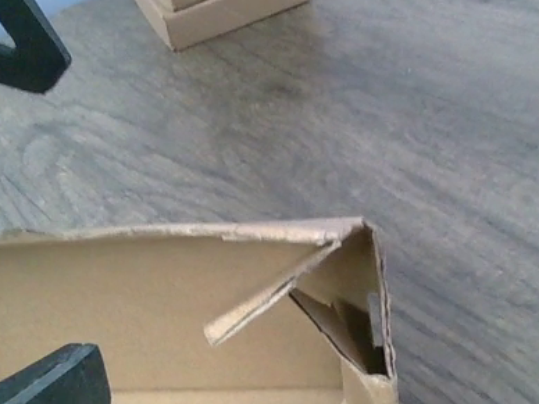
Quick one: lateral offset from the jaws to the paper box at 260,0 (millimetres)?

62 millimetres left, more or less.

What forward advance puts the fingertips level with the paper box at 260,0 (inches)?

About 16.5 inches.

